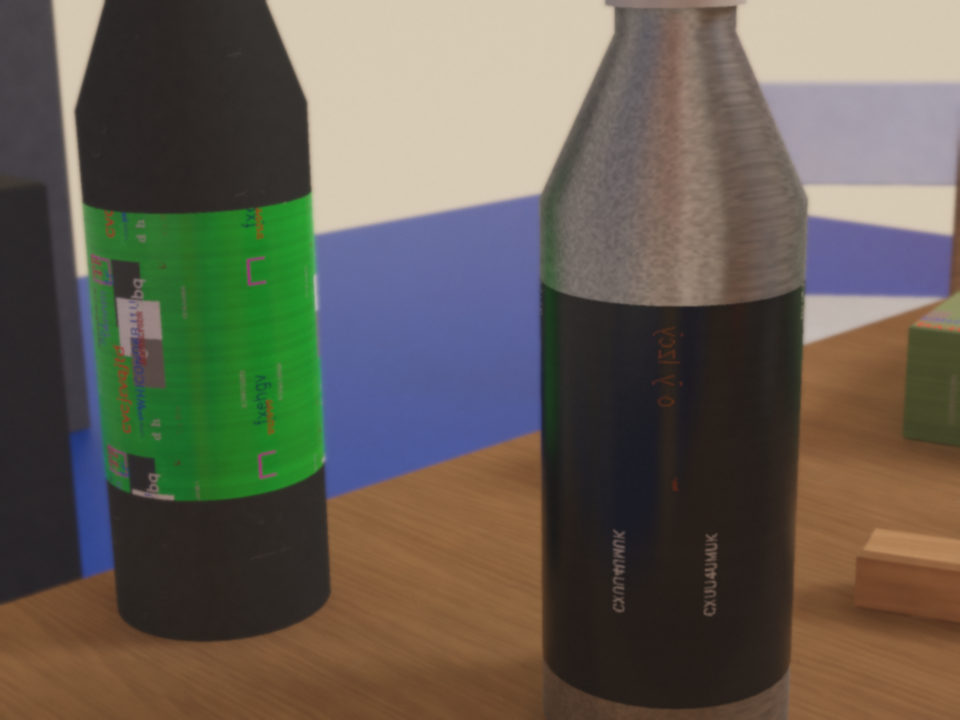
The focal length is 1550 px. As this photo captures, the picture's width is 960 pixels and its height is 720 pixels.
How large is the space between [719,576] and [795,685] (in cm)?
6.5

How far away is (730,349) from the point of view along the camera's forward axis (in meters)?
0.321

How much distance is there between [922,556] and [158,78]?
23.4cm

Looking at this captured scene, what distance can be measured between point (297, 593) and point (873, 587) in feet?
0.511

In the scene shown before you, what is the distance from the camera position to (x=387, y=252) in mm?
5594

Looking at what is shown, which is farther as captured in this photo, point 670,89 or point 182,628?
point 182,628

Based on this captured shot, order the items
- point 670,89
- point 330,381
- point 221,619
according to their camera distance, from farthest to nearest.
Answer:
1. point 330,381
2. point 221,619
3. point 670,89

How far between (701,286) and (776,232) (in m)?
0.020

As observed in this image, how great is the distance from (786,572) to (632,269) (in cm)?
8.2

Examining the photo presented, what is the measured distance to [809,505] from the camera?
1.644 feet

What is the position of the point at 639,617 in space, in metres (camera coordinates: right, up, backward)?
(0.035, -0.056, -0.337)

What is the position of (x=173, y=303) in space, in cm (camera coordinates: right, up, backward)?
(-7.7, 1.4, -38.8)

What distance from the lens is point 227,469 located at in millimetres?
401

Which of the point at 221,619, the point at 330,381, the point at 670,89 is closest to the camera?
the point at 670,89

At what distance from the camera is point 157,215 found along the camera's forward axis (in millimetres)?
382

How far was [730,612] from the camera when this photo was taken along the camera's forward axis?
338 millimetres

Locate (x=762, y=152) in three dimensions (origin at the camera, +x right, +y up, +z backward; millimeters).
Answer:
(58, 43, -321)

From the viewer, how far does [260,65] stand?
15.20 inches

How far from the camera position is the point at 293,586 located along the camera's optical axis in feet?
1.375

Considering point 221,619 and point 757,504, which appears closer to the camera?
point 757,504

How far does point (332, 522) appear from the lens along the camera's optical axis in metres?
0.494
